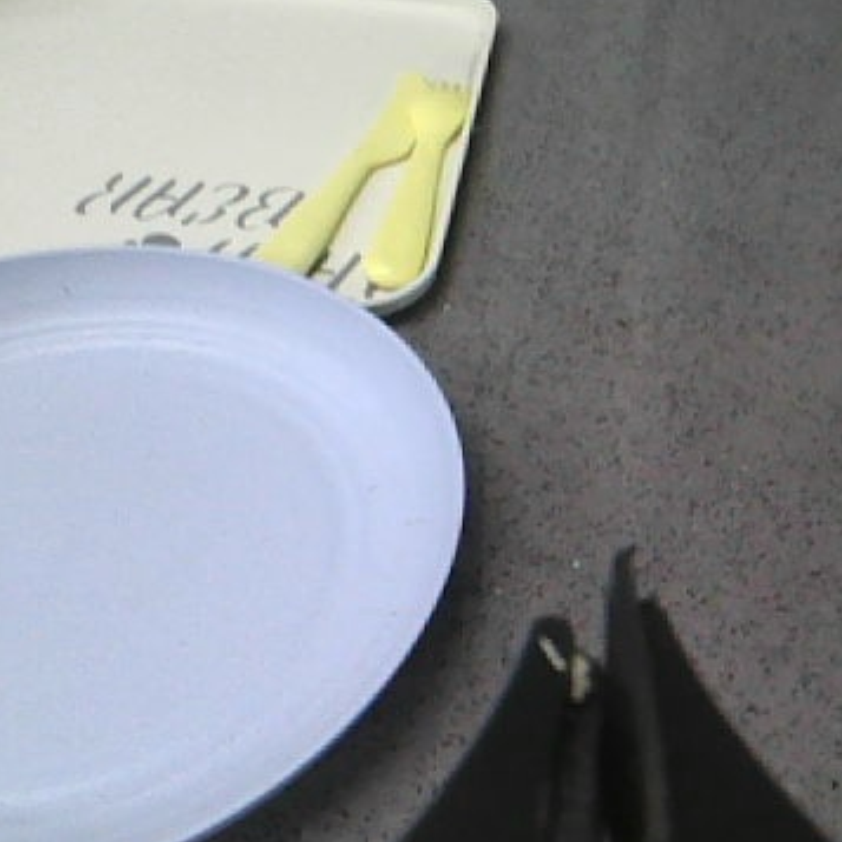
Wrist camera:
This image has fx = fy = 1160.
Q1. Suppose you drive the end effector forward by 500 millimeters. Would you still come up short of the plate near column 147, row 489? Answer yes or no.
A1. no

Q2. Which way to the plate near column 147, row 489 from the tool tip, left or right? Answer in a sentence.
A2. In the photo, the plate near column 147, row 489 is found to the left of the gripper.

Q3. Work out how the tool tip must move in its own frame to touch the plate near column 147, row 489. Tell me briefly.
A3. Move 137 millimeters left, 85 millimeters down and 227 millimeters forward.

